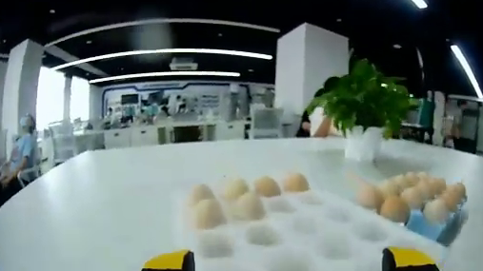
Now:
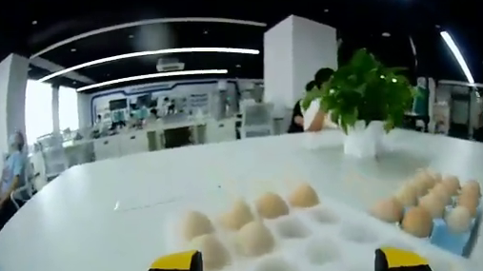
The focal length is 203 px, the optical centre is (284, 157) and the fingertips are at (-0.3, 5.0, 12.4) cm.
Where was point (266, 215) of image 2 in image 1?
[261, 194]
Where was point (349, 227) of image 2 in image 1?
[331, 210]
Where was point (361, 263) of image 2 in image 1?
[335, 236]
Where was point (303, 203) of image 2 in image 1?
[296, 188]
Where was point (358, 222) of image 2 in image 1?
[340, 206]
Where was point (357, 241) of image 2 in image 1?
[335, 220]
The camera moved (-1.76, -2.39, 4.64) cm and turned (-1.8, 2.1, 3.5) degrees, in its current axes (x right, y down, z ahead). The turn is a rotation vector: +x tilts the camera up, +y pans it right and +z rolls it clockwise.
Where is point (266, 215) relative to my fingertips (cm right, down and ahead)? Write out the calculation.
In image 1: (261, 194)
Lens distortion: small
With the camera's turn undone = (261, 194) rotated by (1.8, -2.1, -3.5) degrees = (256, 189)
Parallax in y = 189 - 215 = -26 px
Pixels from centre = 189 - 157 = 32 px
Depth = (focal length × move down - pixels from centre × move ahead) / parallax = (203 × (-2.39) - 32 × 4.64) / (-26) = (-485.17 - 148.48) / (-26) = -633.65 / (-26) = 24.4 cm
Right of the camera ≈ -2.3 cm
Down from the camera ≈ 7.2 cm
From the fingertips = (right, down, depth) - fingertips = (-2.3, 7.2, 24.4) - (-0.3, 5.0, 12.4) = (-2.0, 2.2, 12.0) cm
Between the fingers? no
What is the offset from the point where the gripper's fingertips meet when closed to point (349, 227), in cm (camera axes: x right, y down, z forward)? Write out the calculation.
In image 1: (331, 210)
Lens distortion: too large to triangulate
Depth by eye ≈ 21.9 cm
Right of the camera ≈ 7.5 cm
Down from the camera ≈ 8.3 cm
From the fingertips = (right, down, depth) - fingertips = (7.5, 8.3, 21.9) - (-0.3, 5.0, 12.4) = (7.8, 3.3, 9.5) cm
Between the fingers? no
